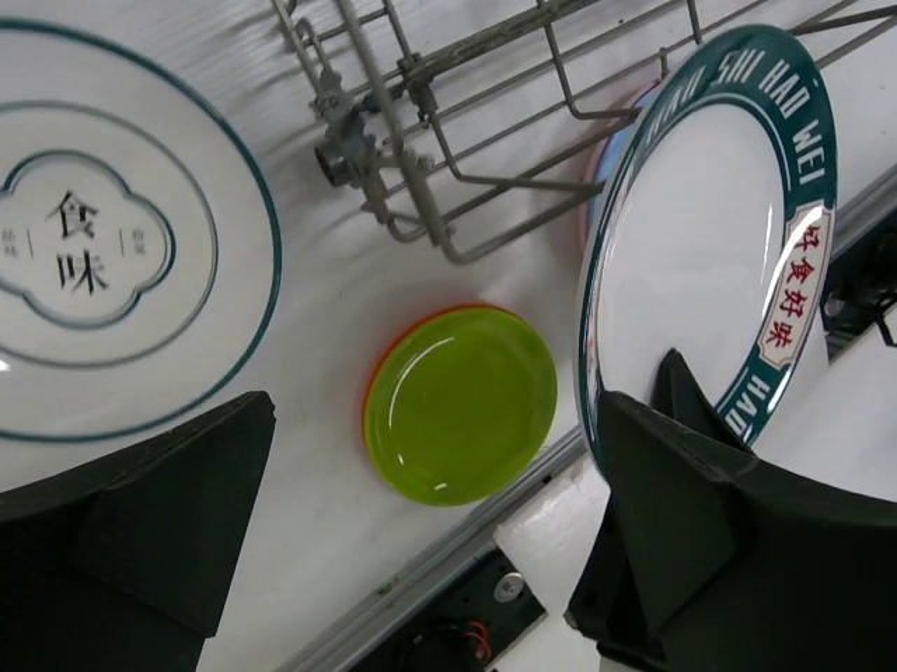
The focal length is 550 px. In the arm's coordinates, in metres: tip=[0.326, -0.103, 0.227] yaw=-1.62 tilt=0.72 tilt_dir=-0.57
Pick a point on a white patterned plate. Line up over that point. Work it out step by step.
White patterned plate: pixel (98, 238)
Going straight down, the gripper lands at: (304, 283)
Offset right in the image ≈ -0.104 m
Offset up in the image ≈ 0.033 m
Image right, in the arm's axes = (cos(yaw), sin(yaw)) = (cos(-1.62), sin(-1.62)) = (-0.049, -0.999)
Image up, in the arm's axes = (-sin(yaw), cos(yaw)) = (0.999, -0.049)
Move = offset right × image right + offset up × image up = -0.104 × (-0.049, -0.999) + 0.033 × (0.999, -0.049) = (0.038, 0.102) m
Target = tip + move = (0.326, -0.103) + (0.038, 0.102) = (0.364, -0.001) m
Distance to move = √(0.038² + 0.102²) = 0.109 m
Lined up to begin with (within 0.02 m)? 0.109 ≥ 0.02, so no
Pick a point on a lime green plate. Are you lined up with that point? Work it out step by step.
Lime green plate: pixel (461, 403)
Going straight down, the gripper lands at: (304, 283)
Offset right in the image ≈ 0.106 m
Offset up in the image ≈ -0.097 m
Image right, in the arm's axes = (cos(yaw), sin(yaw)) = (cos(-1.62), sin(-1.62)) = (-0.049, -0.999)
Image up, in the arm's axes = (-sin(yaw), cos(yaw)) = (0.999, -0.049)
Move = offset right × image right + offset up × image up = 0.106 × (-0.049, -0.999) + (-0.097) × (0.999, -0.049) = (-0.102, -0.101) m
Target = tip + move = (0.326, -0.103) + (-0.102, -0.101) = (0.224, -0.204) m
Distance to move = √((-0.102)² + (-0.101)²) = 0.144 m
Lined up (within 0.02 m)? 0.144 ≥ 0.02, so no
